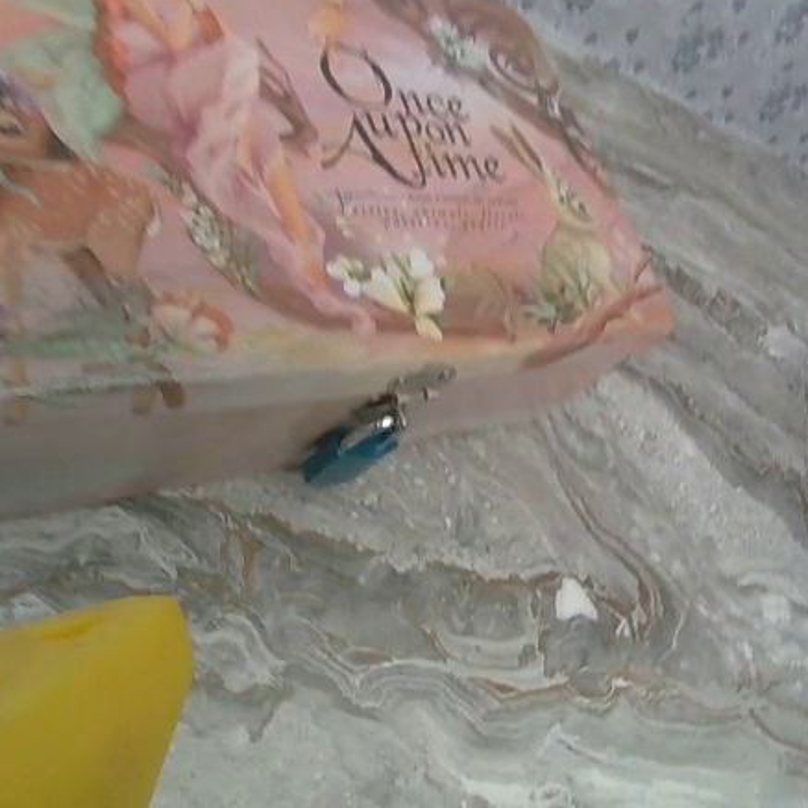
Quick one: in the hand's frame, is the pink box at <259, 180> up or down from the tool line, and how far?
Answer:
Looks like 3.0 cm up.
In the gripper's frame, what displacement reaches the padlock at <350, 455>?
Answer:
You'd move 5.6 cm left, 5.6 cm down and 12.6 cm forward.
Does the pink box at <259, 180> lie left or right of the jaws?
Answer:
It's left for the pink box at <259, 180>.
